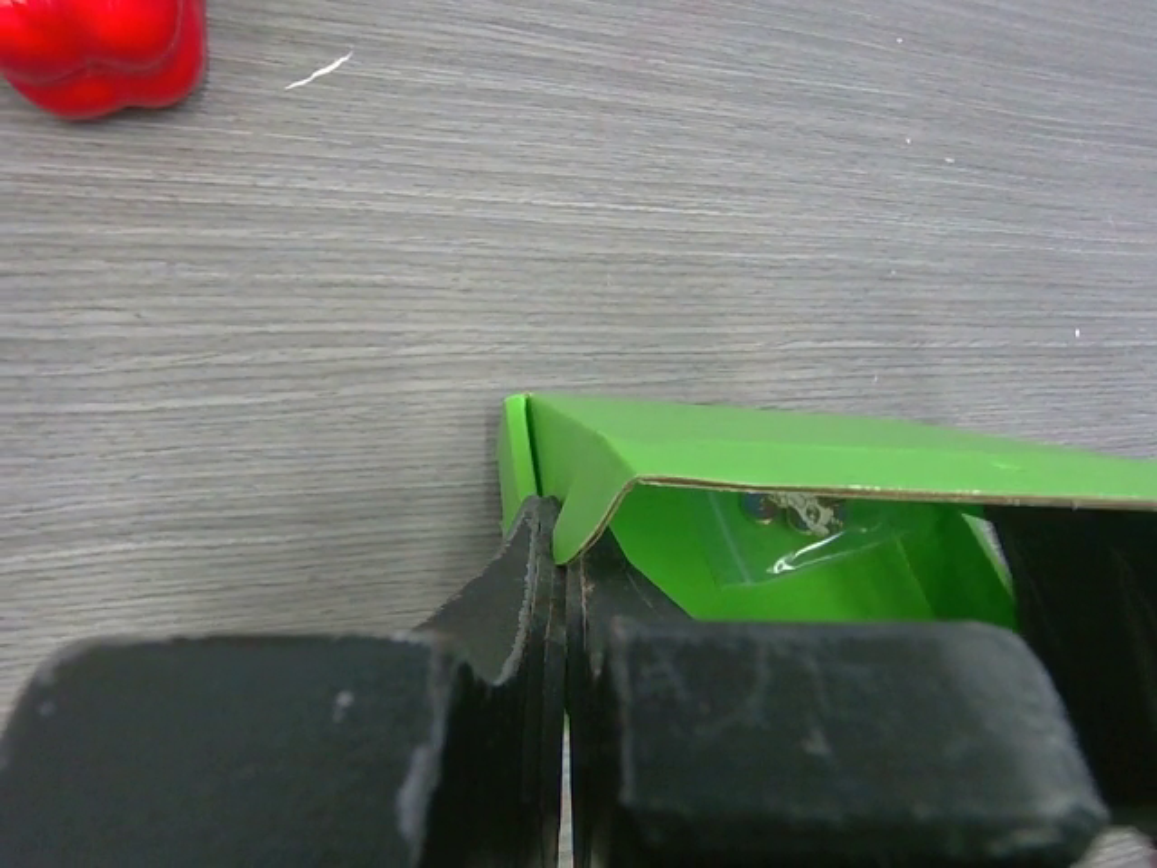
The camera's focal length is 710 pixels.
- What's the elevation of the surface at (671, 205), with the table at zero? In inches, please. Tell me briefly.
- It's 0.0 inches up.
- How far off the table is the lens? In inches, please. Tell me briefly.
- The camera is at 7.6 inches.
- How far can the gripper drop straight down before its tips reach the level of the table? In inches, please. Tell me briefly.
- I'd estimate 2.0 inches.
